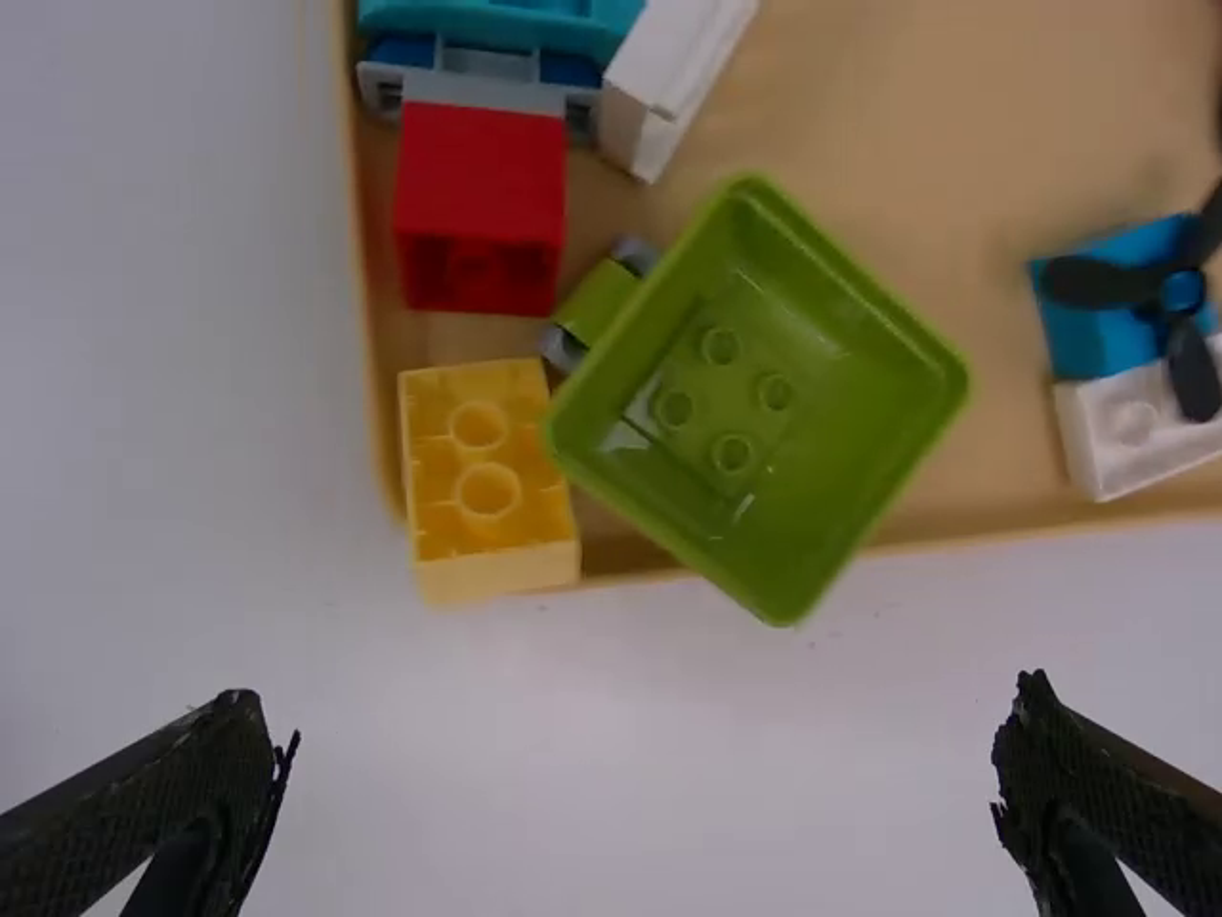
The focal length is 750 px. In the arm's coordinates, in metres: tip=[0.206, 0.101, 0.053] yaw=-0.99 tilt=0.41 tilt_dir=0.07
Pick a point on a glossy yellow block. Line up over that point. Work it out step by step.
Glossy yellow block: pixel (491, 461)
Spot straight below the gripper: (569, 600)
Offset right in the picture ≈ -0.015 m
Offset up in the picture ≈ 0.029 m
Picture right, in the arm's axes = (cos(yaw), sin(yaw)) = (cos(-0.99), sin(-0.99)) = (0.549, -0.836)
Picture up, in the arm's axes = (-sin(yaw), cos(yaw)) = (0.836, 0.549)
Move = offset right · picture right + offset up · picture up = -0.015 · (0.549, -0.836) + 0.029 · (0.836, 0.549) = (0.016, 0.028) m
Target = tip + move = (0.206, 0.101) + (0.016, 0.028) = (0.222, 0.129) m
Distance to move = √(0.016² + 0.028²) = 0.032 m
Lined up to begin with (within 0.02 m)? 0.032 ≥ 0.02, so no
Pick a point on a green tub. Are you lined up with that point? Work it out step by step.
Green tub: pixel (755, 402)
Spot straight below the gripper: (569, 600)
Offset right in the picture ≈ 0.044 m
Offset up in the picture ≈ 0.041 m
Picture right, in the arm's axes = (cos(yaw), sin(yaw)) = (cos(-0.99), sin(-0.99)) = (0.549, -0.836)
Picture up, in the arm's axes = (-sin(yaw), cos(yaw)) = (0.836, 0.549)
Move = offset right · picture right + offset up · picture up = 0.044 · (0.549, -0.836) + 0.041 · (0.836, 0.549) = (0.058, -0.014) m
Target = tip + move = (0.206, 0.101) + (0.058, -0.014) = (0.264, 0.087) m
Distance to move = √(0.058² + (-0.014)²) = 0.060 m
Lined up (within 0.02 m)? 0.060 ≥ 0.02, so no
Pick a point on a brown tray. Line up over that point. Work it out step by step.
Brown tray: pixel (993, 115)
Spot straight below the gripper: (569, 600)
Offset right in the picture ≈ 0.115 m
Offset up in the picture ≈ 0.113 m
Picture right, in the arm's axes = (cos(yaw), sin(yaw)) = (cos(-0.99), sin(-0.99)) = (0.549, -0.836)
Picture up, in the arm's axes = (-sin(yaw), cos(yaw)) = (0.836, 0.549)
Move = offset right · picture right + offset up · picture up = 0.115 · (0.549, -0.836) + 0.113 · (0.836, 0.549) = (0.158, -0.034) m
Target = tip + move = (0.206, 0.101) + (0.158, -0.034) = (0.364, 0.067) m
Distance to move = √(0.158² + (-0.034)²) = 0.162 m
Lined up to begin with (within 0.02 m)? 0.162 ≥ 0.02, so no
